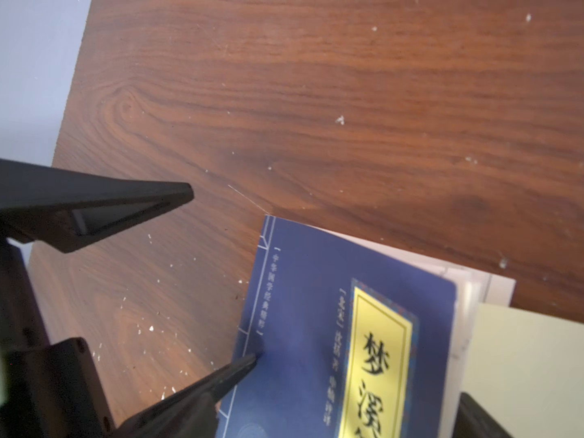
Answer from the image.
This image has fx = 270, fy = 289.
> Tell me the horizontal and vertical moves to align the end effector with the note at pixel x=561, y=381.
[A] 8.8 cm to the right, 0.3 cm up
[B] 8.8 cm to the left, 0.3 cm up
[A] 8.8 cm to the right, 0.3 cm up
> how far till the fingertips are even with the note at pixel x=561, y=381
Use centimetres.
0.6 cm.
